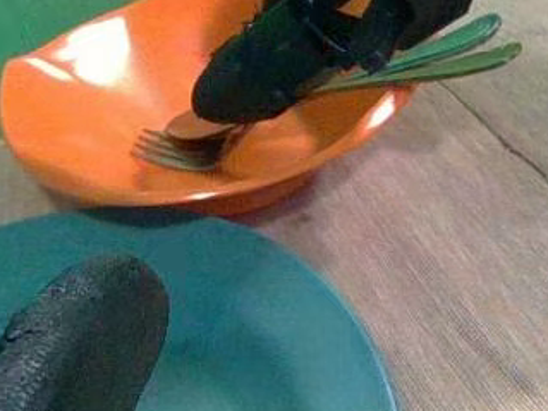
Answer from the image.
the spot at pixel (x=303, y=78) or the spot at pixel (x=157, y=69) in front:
the spot at pixel (x=303, y=78)
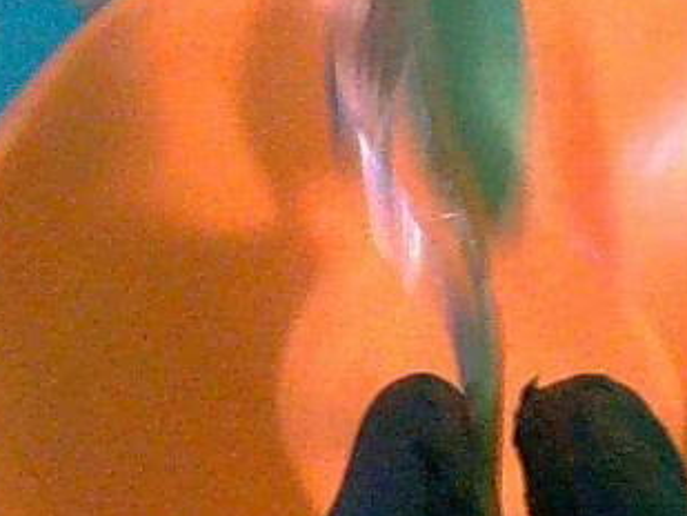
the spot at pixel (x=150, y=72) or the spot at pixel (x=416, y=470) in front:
the spot at pixel (x=416, y=470)
